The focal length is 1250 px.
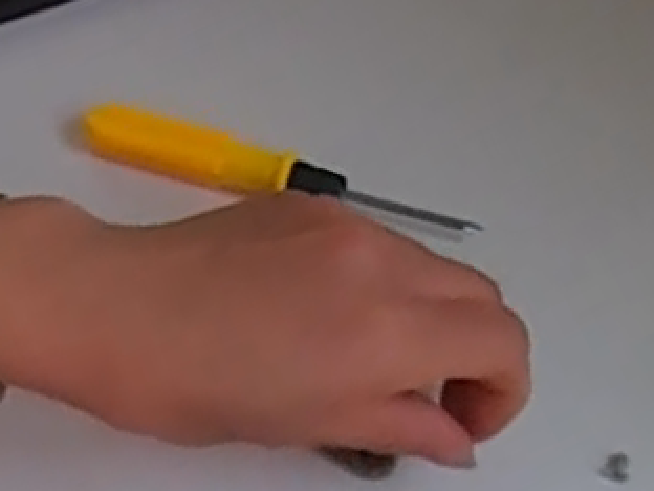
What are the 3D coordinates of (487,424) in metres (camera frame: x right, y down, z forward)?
(0.046, 0.051, 0.365)

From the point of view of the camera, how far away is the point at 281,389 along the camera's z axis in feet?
1.044

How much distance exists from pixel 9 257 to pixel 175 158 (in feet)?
0.354

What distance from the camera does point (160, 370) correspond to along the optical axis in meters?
0.312

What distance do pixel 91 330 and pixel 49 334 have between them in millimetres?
11

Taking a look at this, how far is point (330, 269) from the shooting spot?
12.48 inches

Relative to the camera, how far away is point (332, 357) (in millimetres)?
314

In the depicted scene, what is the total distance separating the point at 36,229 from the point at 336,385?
0.089m

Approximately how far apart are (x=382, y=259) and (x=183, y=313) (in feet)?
0.187

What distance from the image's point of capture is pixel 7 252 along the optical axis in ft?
1.040

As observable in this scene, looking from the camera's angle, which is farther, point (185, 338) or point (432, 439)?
point (432, 439)

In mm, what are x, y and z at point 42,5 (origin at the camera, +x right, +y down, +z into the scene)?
(-104, -88, 446)

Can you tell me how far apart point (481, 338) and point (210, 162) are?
124mm

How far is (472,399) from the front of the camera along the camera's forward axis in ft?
1.182

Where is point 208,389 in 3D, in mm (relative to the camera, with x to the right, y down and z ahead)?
(-30, 36, 315)

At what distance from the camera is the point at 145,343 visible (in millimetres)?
308

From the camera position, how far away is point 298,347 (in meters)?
0.311

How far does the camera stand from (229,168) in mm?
413

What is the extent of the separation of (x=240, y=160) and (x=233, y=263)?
0.098 metres
